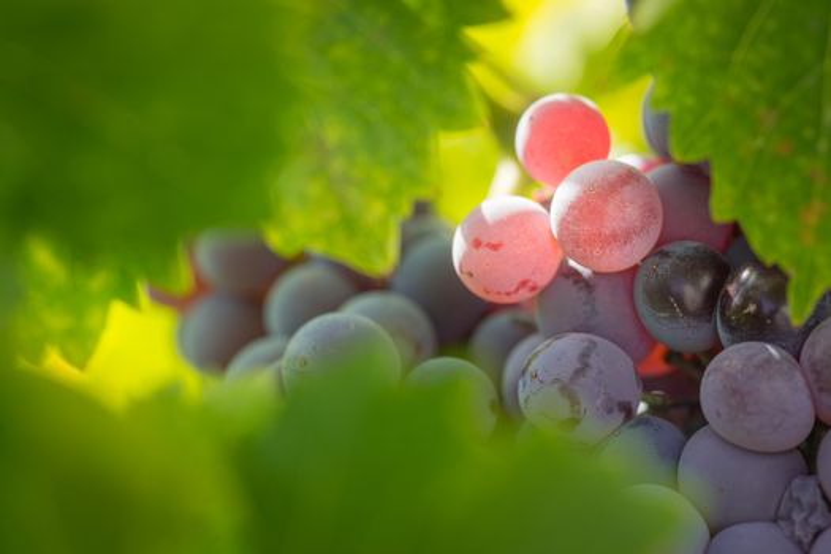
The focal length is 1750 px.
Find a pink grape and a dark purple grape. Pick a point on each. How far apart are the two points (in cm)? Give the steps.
Pink grape: at (757, 398), depth ≈ 20.1 cm
Dark purple grape: at (681, 295), depth ≈ 21.1 cm
Offset in the image plane ≈ 1.4 cm
Depth offset = 21.1 − 20.1 = 1.0 cm
Straight-line distance = √(offset in the image plane² + depth offset²) = √(1.4² + 1.0²) = 1.7 cm
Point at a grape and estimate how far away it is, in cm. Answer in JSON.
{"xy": [735, 480], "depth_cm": 20.4}
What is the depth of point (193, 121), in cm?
15.4
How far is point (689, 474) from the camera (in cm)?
20.7
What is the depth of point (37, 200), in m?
0.155
